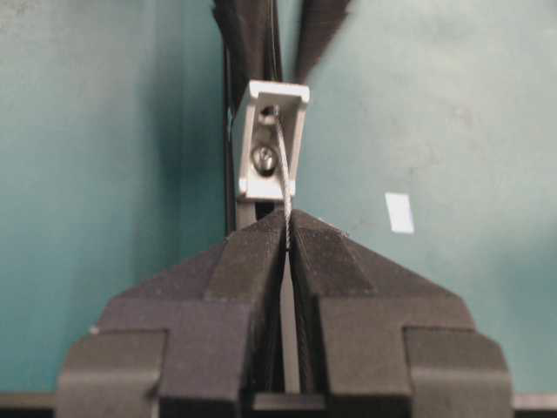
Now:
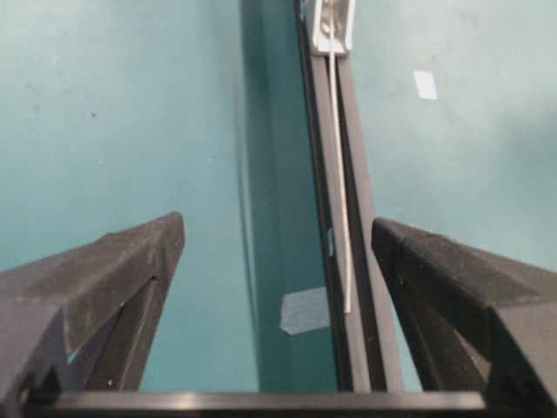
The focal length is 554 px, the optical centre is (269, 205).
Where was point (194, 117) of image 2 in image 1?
[66, 270]
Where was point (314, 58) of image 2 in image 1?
[240, 206]
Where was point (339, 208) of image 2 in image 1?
out of view
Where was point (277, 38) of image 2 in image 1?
[201, 144]
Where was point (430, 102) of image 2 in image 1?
[404, 239]
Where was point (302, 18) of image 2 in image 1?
[230, 135]
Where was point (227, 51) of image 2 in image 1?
[128, 164]
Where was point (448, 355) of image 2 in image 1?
on the gripper
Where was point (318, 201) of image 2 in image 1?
out of view
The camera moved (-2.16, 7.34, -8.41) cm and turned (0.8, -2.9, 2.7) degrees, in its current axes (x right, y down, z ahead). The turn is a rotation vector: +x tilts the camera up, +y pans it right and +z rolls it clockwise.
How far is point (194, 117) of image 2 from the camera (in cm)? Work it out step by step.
Same point in image 1: (66, 270)
Lens distortion: small
With the camera's turn undone = (66, 270) rotated by (-0.8, 2.9, -2.7) degrees = (100, 285)
Disparity in y = 285 − 117 = 168 px
Pixels from centre = 285 − 205 = 80 px
Depth = (focal length × move down − pixels from centre × move ahead) / disparity = (554 × 7.34 − 80 × (-8.41)) / 168 = (4066.36 − (-672.8)) / 168 = 4739.16 / 168 = 28.2 cm
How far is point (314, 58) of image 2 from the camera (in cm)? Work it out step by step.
Same point in image 1: (240, 206)
Lens distortion: small
With the camera's turn undone = (240, 206) rotated by (-0.8, 2.9, -2.7) degrees = (268, 214)
Disparity in y = 214 − 58 = 156 px
Pixels from centre = 214 − 205 = 9 px
Depth = (focal length × move down − pixels from centre × move ahead) / disparity = (554 × 7.34 − 9 × (-8.41)) / 156 = (4066.36 − (-75.69)) / 156 = 4142.05 / 156 = 26.6 cm
